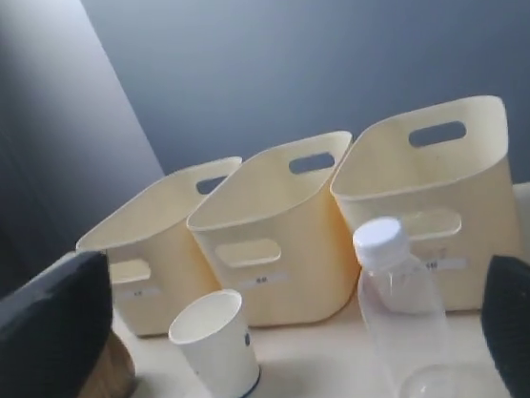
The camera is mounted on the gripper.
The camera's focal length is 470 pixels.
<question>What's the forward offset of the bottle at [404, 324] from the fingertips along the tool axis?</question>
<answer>18.4 centimeters.</answer>
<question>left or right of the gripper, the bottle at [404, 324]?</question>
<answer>Right.</answer>
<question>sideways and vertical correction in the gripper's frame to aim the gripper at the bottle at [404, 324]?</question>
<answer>Right 7.8 centimeters, down 16.4 centimeters.</answer>
